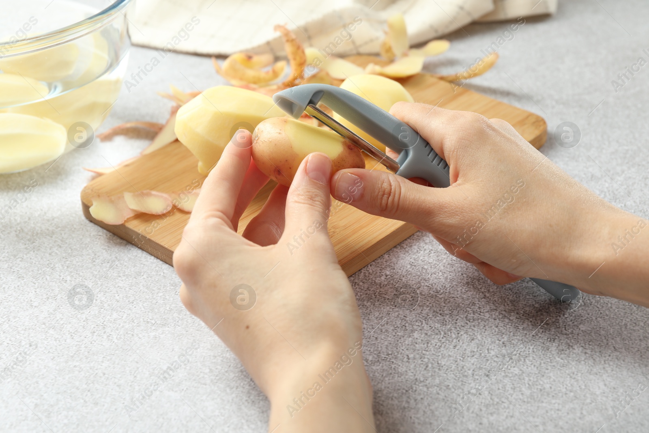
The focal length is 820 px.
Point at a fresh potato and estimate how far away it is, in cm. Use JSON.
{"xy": [297, 146], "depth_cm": 41.0}
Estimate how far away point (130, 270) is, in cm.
44.1
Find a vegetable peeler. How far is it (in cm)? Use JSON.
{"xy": [387, 136], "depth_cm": 41.0}
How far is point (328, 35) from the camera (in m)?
0.645
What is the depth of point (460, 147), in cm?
39.8
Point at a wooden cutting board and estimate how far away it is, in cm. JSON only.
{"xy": [344, 220], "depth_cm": 45.8}
